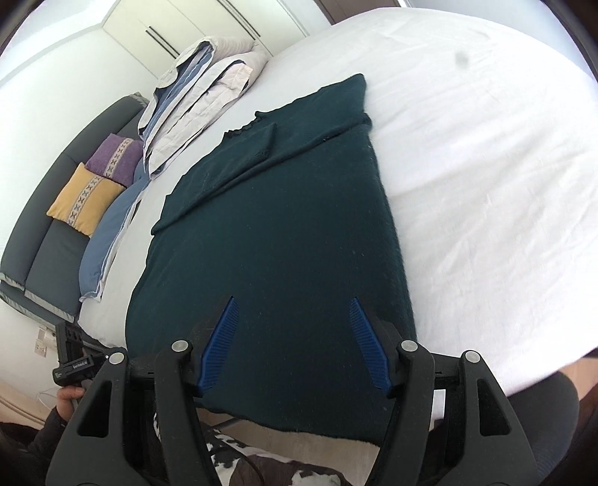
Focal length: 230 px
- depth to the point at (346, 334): 15 cm
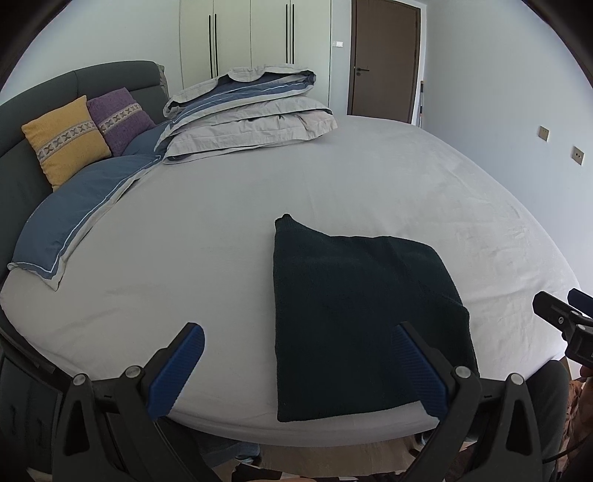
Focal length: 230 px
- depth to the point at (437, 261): 31 cm
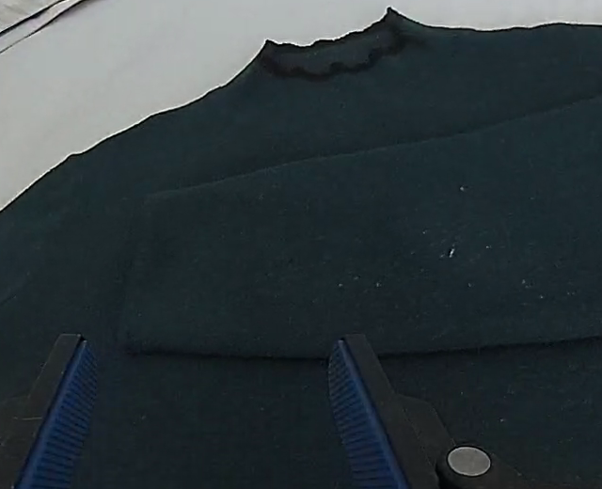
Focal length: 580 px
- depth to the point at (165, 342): 30 cm
